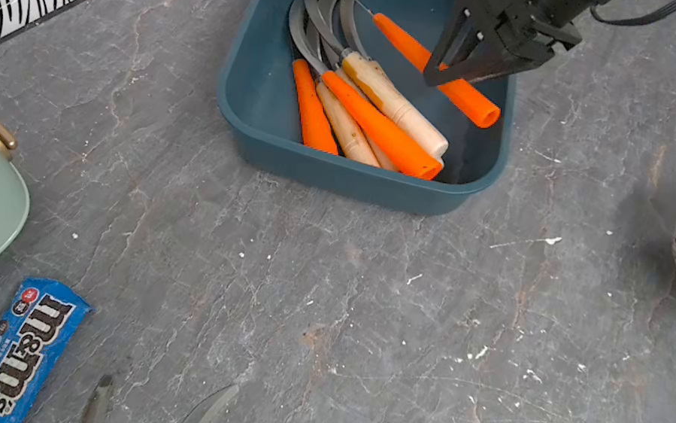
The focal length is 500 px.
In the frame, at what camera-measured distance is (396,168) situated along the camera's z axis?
439 mm

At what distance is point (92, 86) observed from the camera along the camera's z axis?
48.1 cm

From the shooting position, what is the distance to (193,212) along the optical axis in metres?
0.437

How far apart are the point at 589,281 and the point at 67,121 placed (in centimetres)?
49.4

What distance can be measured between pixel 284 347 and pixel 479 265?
0.594ft

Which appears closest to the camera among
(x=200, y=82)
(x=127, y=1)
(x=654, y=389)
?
(x=654, y=389)

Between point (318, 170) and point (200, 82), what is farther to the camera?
point (200, 82)

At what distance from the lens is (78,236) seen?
0.412m

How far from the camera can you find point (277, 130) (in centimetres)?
48.0

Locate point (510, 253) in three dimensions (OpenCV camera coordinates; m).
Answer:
(0.148, 0.033, 0.461)

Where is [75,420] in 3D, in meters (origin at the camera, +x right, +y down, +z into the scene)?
(-0.189, 0.139, 0.352)

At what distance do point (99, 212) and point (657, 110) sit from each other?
0.569m

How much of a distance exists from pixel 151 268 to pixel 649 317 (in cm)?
41.7

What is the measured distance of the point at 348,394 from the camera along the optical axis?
389 millimetres

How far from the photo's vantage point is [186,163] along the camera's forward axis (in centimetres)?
45.8

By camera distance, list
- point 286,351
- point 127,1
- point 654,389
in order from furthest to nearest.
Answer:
point 127,1
point 654,389
point 286,351

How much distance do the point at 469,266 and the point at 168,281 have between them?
0.840ft

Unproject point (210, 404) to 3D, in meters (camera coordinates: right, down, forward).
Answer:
(-0.096, 0.132, 0.370)

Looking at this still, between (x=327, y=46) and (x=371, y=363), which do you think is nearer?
(x=371, y=363)

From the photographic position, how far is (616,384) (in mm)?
422

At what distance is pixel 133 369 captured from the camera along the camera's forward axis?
37.3 cm

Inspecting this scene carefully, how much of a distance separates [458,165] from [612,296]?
0.535 feet
